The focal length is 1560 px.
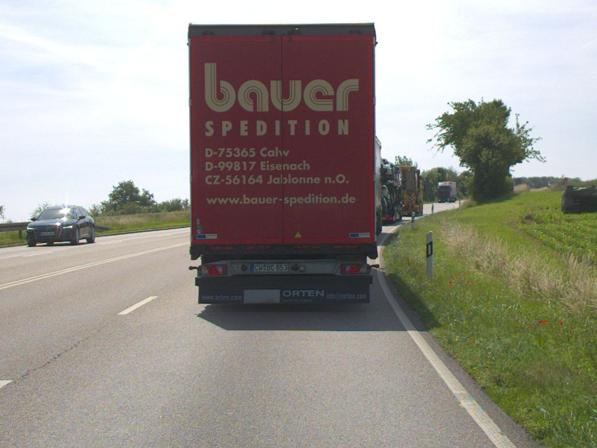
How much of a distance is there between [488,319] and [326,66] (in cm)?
443

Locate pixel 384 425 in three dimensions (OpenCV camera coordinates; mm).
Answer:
(595, 1376, 10733)

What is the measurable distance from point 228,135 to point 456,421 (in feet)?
34.4

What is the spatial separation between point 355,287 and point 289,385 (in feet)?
27.0

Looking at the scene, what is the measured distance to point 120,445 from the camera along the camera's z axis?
993 centimetres

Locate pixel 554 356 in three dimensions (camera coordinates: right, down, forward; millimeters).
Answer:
(2361, 1219, 14412)

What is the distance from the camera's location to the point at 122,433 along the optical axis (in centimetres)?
1024

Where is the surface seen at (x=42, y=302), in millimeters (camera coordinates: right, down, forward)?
(-3897, 1193, 23684)

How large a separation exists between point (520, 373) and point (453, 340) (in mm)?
3311

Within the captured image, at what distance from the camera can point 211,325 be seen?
1920cm

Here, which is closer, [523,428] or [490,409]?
[523,428]

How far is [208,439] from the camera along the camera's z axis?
32.6 ft

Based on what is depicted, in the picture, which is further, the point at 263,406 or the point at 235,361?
the point at 235,361

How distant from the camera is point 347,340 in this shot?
17190 millimetres

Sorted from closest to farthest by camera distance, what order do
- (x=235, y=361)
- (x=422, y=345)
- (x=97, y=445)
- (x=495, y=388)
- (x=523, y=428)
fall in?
(x=97, y=445), (x=523, y=428), (x=495, y=388), (x=235, y=361), (x=422, y=345)

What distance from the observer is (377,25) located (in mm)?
20792

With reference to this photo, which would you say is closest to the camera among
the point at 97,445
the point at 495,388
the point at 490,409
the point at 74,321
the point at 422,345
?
the point at 97,445

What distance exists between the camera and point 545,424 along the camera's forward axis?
10575mm

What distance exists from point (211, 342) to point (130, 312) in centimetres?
450

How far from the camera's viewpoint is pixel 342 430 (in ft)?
34.4

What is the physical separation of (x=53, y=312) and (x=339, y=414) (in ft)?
36.2

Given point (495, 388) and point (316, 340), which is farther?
point (316, 340)

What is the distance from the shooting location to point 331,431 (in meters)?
10.4
